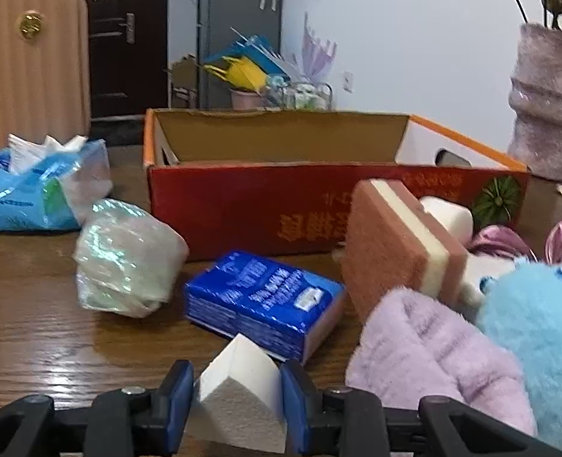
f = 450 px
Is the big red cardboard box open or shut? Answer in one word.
Open

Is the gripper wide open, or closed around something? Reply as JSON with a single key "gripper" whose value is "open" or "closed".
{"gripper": "closed"}

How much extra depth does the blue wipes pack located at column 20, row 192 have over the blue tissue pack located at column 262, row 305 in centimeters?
around 10.4 cm

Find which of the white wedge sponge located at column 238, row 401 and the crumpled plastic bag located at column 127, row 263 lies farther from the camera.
the crumpled plastic bag

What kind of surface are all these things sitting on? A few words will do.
A dark brown wooden tabletop

